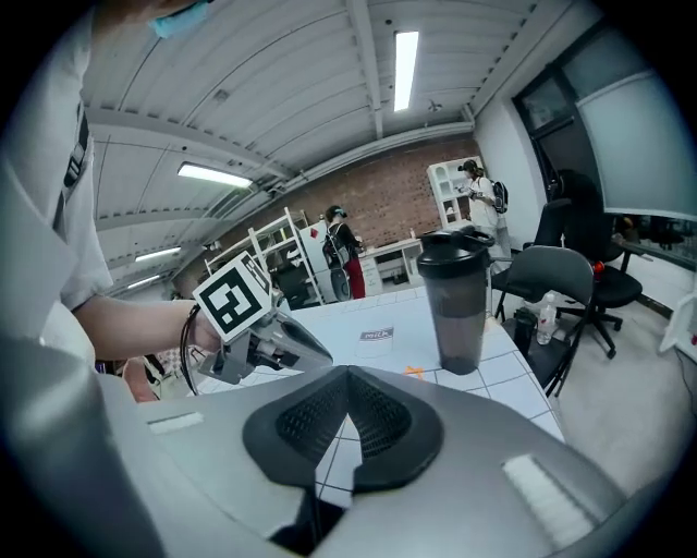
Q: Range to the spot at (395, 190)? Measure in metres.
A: Its depth is about 2.881m.
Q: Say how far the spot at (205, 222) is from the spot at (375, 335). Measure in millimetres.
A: It's about 4888mm.
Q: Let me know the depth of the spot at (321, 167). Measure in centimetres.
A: Approximately 264.7cm.
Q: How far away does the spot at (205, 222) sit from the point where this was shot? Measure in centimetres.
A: The spot at (205, 222) sits about 320.2cm away.
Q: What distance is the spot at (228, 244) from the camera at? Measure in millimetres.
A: Roughly 4067mm from the viewpoint.
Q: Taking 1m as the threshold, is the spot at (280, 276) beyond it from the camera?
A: Yep
